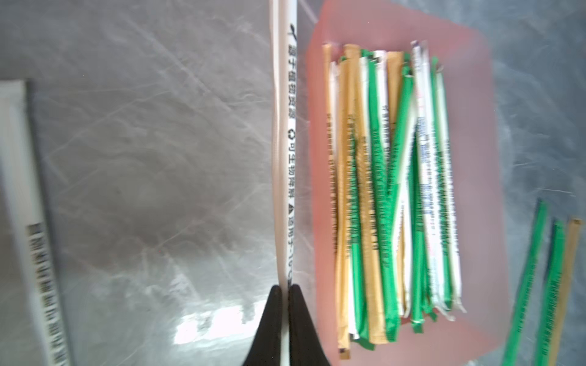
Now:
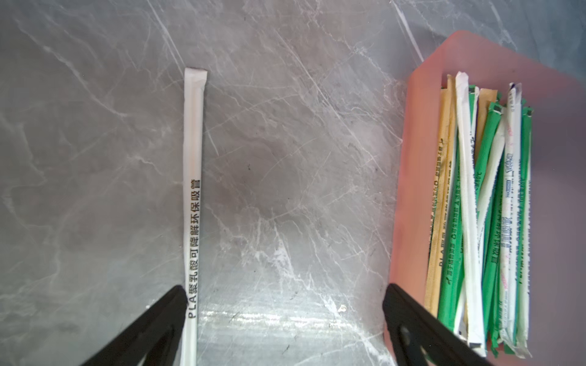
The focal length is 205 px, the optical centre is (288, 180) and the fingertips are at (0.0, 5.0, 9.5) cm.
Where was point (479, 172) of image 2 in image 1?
[397, 142]
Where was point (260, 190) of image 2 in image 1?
[138, 215]
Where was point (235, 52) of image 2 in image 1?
[68, 50]
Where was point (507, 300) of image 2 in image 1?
[434, 266]
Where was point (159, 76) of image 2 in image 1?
out of view
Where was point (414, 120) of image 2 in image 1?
[315, 99]
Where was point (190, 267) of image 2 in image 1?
[48, 332]
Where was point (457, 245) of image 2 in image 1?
[388, 224]
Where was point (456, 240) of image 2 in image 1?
[386, 219]
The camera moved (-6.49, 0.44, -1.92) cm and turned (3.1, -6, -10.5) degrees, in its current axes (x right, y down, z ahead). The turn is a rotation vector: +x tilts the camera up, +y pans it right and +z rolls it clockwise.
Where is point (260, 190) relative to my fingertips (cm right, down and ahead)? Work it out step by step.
Same point in image 1: (138, 215)
Lens distortion: small
Corrected for the turn = (138, 215) rotated by (-3.1, 6, 10.5) degrees = (163, 199)
Disparity in x = 163 - 260 = -97 px
Pixels from centre = 163 - 288 = -125 px
Depth = (focal length · move right - pixels from centre · move ahead) / disparity = (205 · (-6.49) - (-125) · (-1.92)) / (-97) = (-1330.45 - 240) / (-97) = -1570.45 / (-97) = 16.2 cm
Right of the camera = (x - centre x) · depth / focal length = (260 - 288) · 16.2 / 205 = -2.2 cm
Down from the camera = (y - centre y) · depth / focal length = (190 - 180) · 16.2 / 205 = 0.8 cm
Offset = (right, down, depth) - fingertips = (-2.2, 0.8, 16.2) - (0.0, 5.0, 9.5) = (-2.2, -4.2, 6.7) cm
If I closed now, would that point be between the fingertips? no
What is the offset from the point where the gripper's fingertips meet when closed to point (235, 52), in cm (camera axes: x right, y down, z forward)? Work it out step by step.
Same point in image 1: (68, 50)
Lens distortion: small
Corrected for the turn = (68, 50) rotated by (-3.1, 6, 10.5) degrees = (138, 45)
Disparity in x = 138 - 235 = -97 px
Pixels from centre = 138 - 288 = -150 px
Depth = (focal length · move right - pixels from centre · move ahead) / disparity = (205 · (-6.49) - (-150) · (-1.92)) / (-97) = (-1330.45 - 288) / (-97) = -1618.45 / (-97) = 16.7 cm
Right of the camera ≈ -4.3 cm
Down from the camera ≈ -9.7 cm
Offset = (right, down, depth) - fingertips = (-4.3, -9.7, 16.7) - (0.0, 5.0, 9.5) = (-4.3, -14.7, 7.2) cm
If I closed now, would that point be between the fingertips? no
